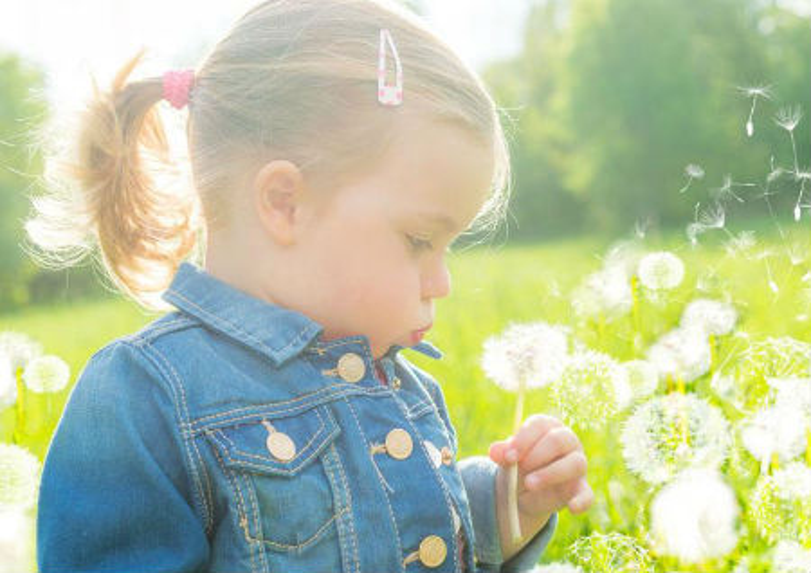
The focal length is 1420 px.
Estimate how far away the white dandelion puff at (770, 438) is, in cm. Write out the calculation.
Edges: (744, 447), (806, 420)
Physical size ≈ 4.3 cm
Size in pixels = √((806 − 744)² + (447 − 420)²) = 68 px
Distance = focal length × physical size ÷ size in pixels = 1420 × 4.3 ÷ 68 = 89.8 cm
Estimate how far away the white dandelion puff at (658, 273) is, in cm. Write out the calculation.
Edges: (636, 270), (685, 270)
Physical size ≈ 3.5 cm
Size in pixels = 685 − 636 = 49 px
Distance = focal length × physical size ÷ size in pixels = 1420 × 3.5 ÷ 49 = 101.4 cm
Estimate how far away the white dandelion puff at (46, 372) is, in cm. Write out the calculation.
Edges: (22, 374), (70, 374)
Physical size ≈ 3.7 cm
Size in pixels = 70 − 22 = 48 px
Distance = focal length × physical size ÷ size in pixels = 1420 × 3.7 ÷ 48 = 109.5 cm
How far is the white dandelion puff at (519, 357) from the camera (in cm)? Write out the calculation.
Edges: (480, 357), (567, 357)
Physical size ≈ 6.0 cm
Size in pixels = 567 − 480 = 87 px
Distance = focal length × physical size ÷ size in pixels = 1420 × 6.0 ÷ 87 = 97.9 cm
